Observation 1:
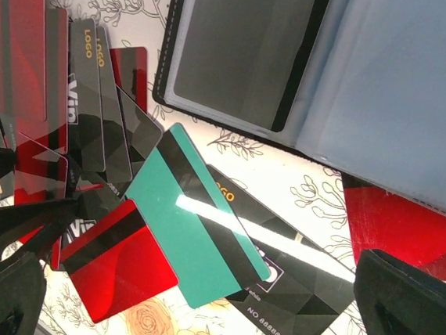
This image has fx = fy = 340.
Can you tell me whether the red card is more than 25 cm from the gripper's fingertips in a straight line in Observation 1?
No
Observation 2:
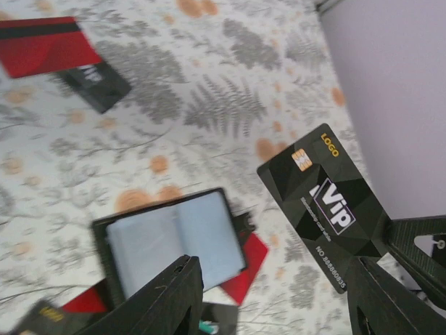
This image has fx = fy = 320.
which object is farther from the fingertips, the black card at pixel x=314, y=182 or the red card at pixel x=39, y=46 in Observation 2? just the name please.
red card
